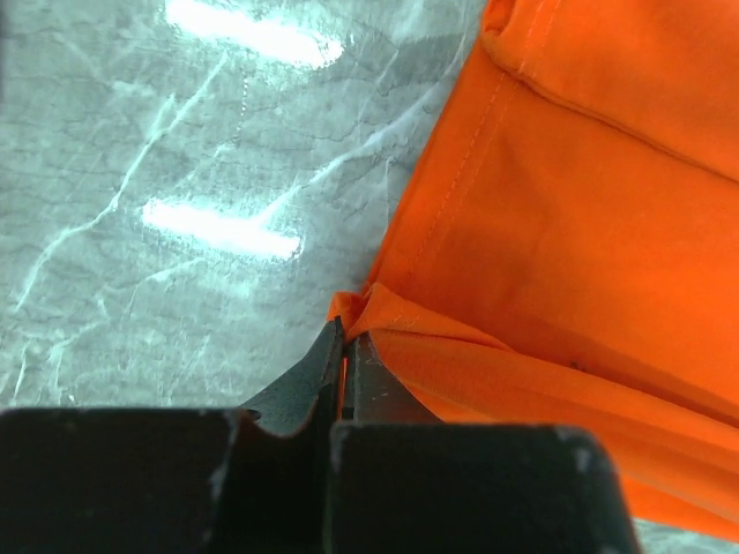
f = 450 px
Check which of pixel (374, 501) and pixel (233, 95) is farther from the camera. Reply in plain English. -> Between pixel (233, 95) and pixel (374, 501), the one that lies farther from the camera is pixel (233, 95).
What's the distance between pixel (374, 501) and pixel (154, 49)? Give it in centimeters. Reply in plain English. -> Taking depth into account, pixel (374, 501) and pixel (154, 49) are 16.0 centimetres apart.
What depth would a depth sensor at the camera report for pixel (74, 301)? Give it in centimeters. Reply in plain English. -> The distance from the camera to pixel (74, 301) comes out to 17.8 centimetres.
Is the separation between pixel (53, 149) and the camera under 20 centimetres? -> Yes.
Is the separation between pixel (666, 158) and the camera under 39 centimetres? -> Yes.
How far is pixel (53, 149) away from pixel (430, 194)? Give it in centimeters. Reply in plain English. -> The actual distance between pixel (53, 149) and pixel (430, 194) is close to 13.3 centimetres.
